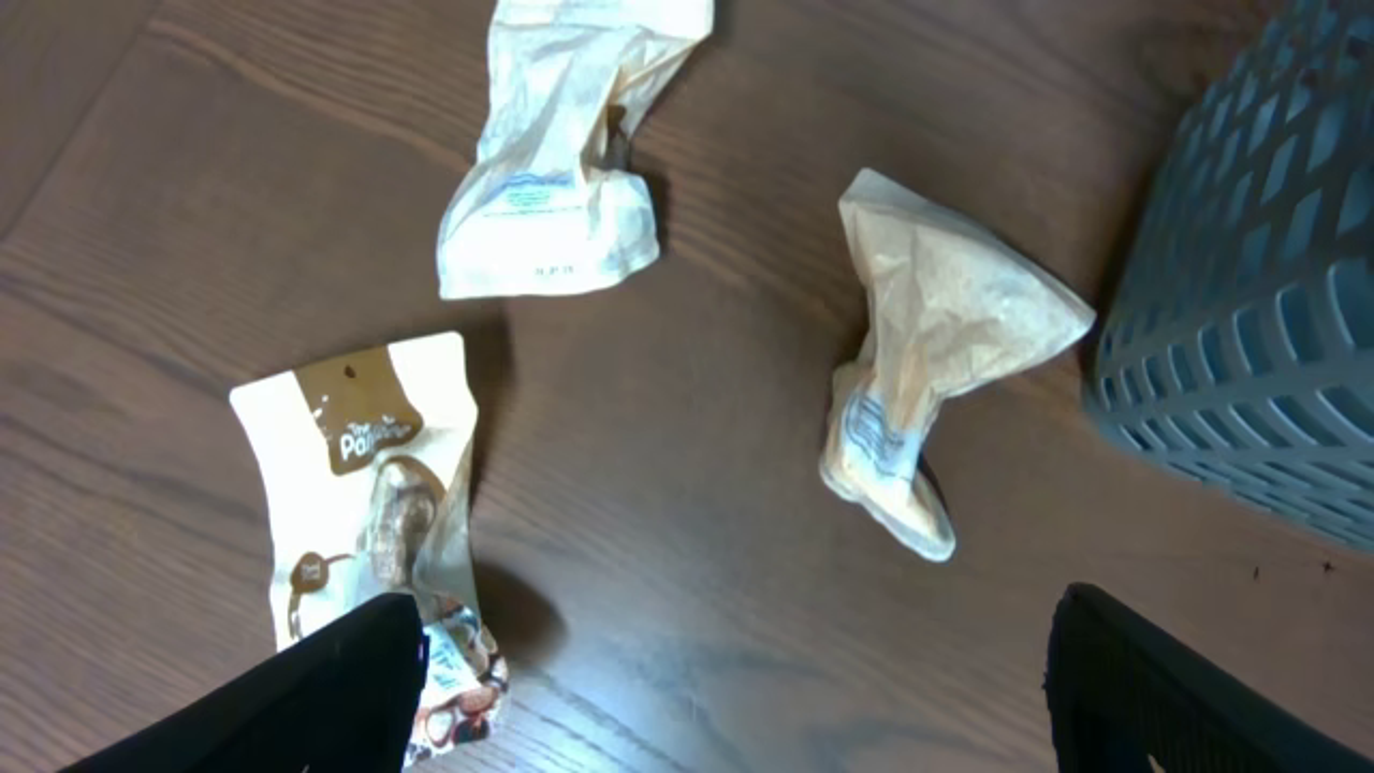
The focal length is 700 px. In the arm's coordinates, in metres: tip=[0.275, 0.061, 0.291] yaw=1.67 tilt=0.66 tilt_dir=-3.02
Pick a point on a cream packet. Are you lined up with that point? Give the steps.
Cream packet: at (975, 314)
Where the gripper would land if lowered straight down: (699, 556)
Offset right in the image ≈ 0.148 m
Offset up in the image ≈ 0.129 m
Image right, in the arm's axes = (cos(yaw), sin(yaw)) = (cos(1.67), sin(1.67)) = (-0.099, 0.995)
Image up, in the arm's axes = (-sin(yaw), cos(yaw)) = (-0.995, -0.099)
Move = offset right · image right + offset up · image up = 0.148 · (-0.099, 0.995) + 0.129 · (-0.995, -0.099) = (-0.143, 0.134) m
Goal = tip + move = (0.275, 0.061) + (-0.143, 0.134) = (0.132, 0.195) m
Distance to move = √((-0.143)² + 0.134²) = 0.196 m
Lined up (within 0.02 m)? 0.196 ≥ 0.02, so no
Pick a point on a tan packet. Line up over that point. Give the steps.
Tan packet: at (359, 419)
Where the gripper would land if lowered straight down: (699, 556)
Offset right in the image ≈ -0.192 m
Offset up in the image ≈ 0.073 m
Image right, in the arm's axes = (cos(yaw), sin(yaw)) = (cos(1.67), sin(1.67)) = (-0.099, 0.995)
Image up, in the arm's axes = (-sin(yaw), cos(yaw)) = (-0.995, -0.099)
Move = offset right · image right + offset up · image up = -0.192 · (-0.099, 0.995) + 0.073 · (-0.995, -0.099) = (-0.054, -0.198) m
Goal = tip + move = (0.275, 0.061) + (-0.054, -0.198) = (0.221, -0.137) m
Distance to move = √((-0.054)² + (-0.198)²) = 0.205 m
Lined up already (within 0.02 m)? 0.205 ≥ 0.02, so no
